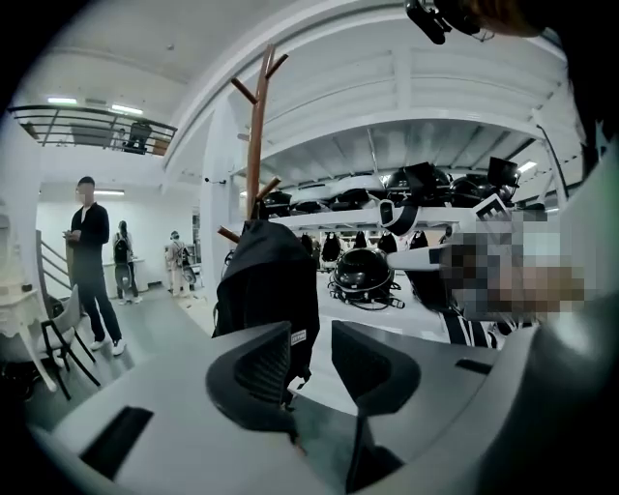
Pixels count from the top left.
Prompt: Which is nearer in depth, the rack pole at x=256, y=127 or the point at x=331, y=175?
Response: The rack pole at x=256, y=127

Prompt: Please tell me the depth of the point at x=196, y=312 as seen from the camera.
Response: Approx. 184.2 cm

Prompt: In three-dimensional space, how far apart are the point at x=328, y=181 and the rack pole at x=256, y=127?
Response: Approx. 99.8 cm

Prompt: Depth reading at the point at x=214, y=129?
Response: Approx. 90.4 cm

